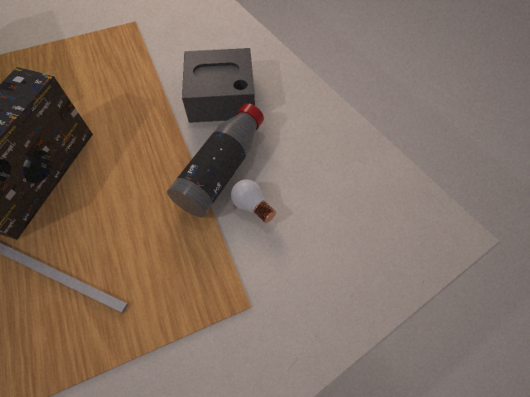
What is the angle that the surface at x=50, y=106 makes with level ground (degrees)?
about 90 degrees
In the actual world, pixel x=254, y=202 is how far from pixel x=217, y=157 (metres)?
about 0.06 meters
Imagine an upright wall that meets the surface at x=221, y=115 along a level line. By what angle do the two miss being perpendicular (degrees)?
about 90 degrees
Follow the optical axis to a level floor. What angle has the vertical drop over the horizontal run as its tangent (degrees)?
about 61 degrees
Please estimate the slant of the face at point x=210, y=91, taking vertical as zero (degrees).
about 90 degrees
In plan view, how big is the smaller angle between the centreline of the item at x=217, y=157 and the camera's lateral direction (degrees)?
about 61 degrees
